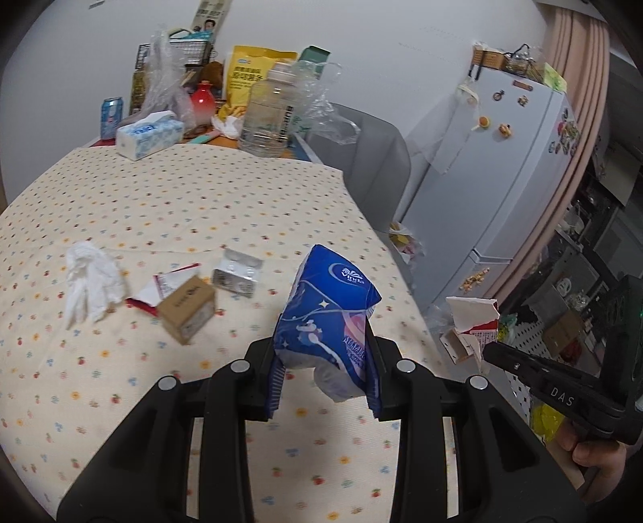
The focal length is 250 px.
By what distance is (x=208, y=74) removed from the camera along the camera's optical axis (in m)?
0.62

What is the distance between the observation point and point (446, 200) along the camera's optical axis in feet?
3.54

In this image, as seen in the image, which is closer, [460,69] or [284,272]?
[284,272]

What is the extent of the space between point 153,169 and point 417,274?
4.109 ft

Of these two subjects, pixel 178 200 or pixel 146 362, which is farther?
pixel 178 200

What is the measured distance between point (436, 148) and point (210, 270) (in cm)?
125.2

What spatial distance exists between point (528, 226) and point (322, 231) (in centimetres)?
118.5

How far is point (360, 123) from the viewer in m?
0.92

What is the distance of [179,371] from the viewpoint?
148 mm

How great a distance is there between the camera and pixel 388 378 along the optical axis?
0.238ft

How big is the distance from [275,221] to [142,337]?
0.759 ft

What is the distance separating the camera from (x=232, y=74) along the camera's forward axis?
56.1 centimetres

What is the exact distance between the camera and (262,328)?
204mm

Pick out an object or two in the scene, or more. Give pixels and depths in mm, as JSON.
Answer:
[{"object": "tabletop", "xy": [201, 209], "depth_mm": 303}]

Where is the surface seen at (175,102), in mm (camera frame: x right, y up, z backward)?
(-381, 406, -468)

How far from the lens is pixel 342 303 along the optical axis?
9.3cm

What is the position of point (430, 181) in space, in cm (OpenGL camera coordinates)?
(57.3, 40.5, -116.8)

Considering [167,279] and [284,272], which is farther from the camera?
[284,272]
